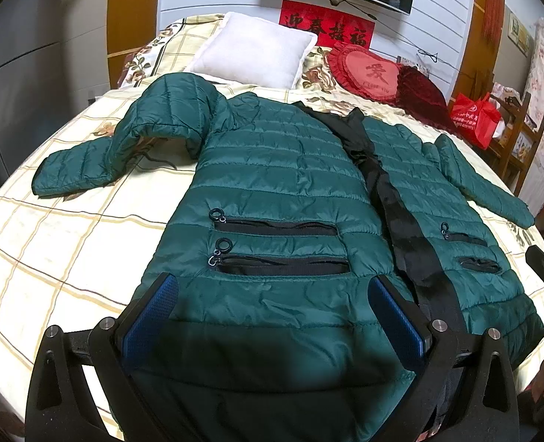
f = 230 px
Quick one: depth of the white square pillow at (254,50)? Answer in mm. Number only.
610
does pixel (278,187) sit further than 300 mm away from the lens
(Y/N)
N
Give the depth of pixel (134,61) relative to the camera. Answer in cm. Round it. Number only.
59
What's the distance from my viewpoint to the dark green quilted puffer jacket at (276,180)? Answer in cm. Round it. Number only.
23
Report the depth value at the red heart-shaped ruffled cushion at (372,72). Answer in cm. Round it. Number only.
85
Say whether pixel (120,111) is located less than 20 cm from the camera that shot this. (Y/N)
N
